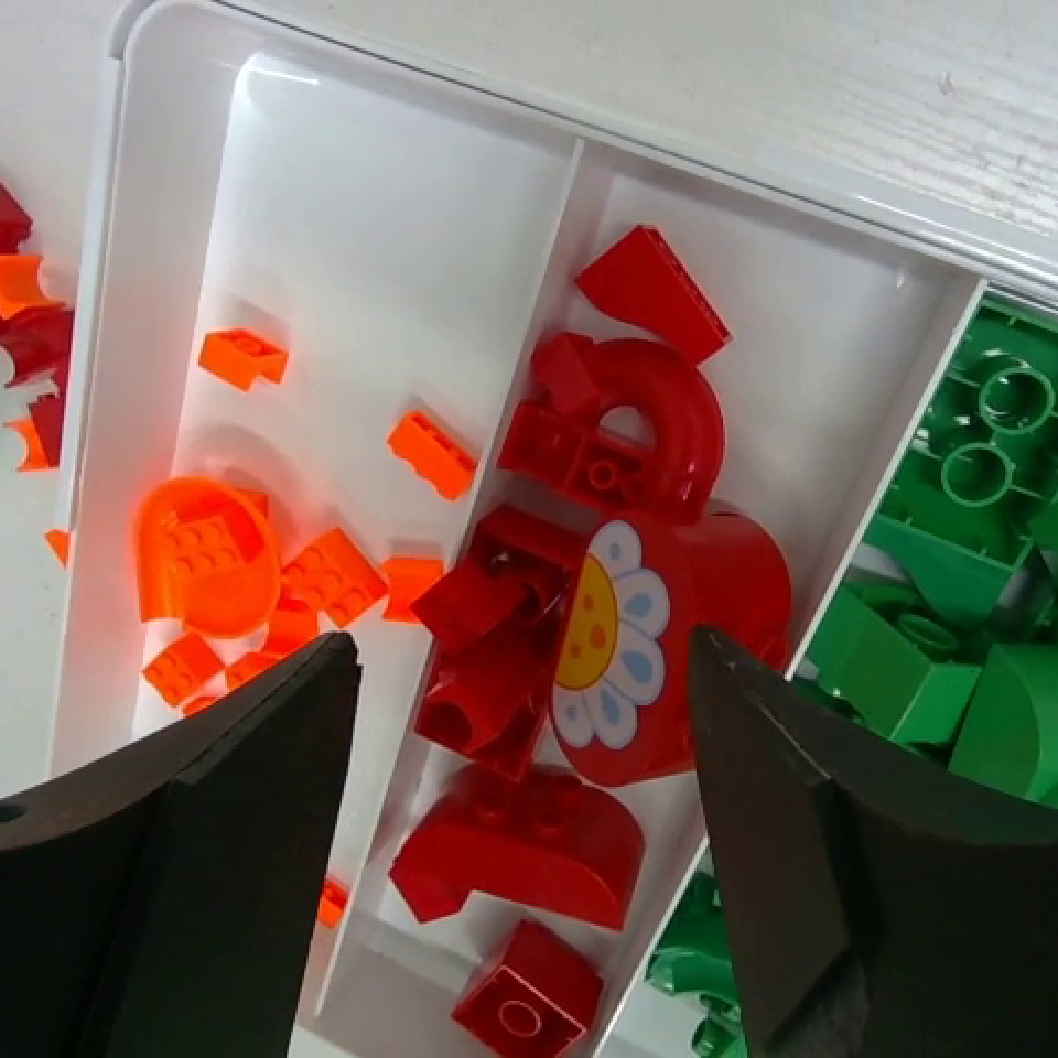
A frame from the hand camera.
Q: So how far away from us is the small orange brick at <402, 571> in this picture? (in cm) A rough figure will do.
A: Roughly 24 centimeters.
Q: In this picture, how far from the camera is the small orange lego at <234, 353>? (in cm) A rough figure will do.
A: Estimated at 22 centimeters.
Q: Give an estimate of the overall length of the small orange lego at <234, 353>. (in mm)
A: It's about 21 millimeters long.
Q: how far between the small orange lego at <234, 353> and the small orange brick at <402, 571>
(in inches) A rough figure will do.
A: ~3 inches
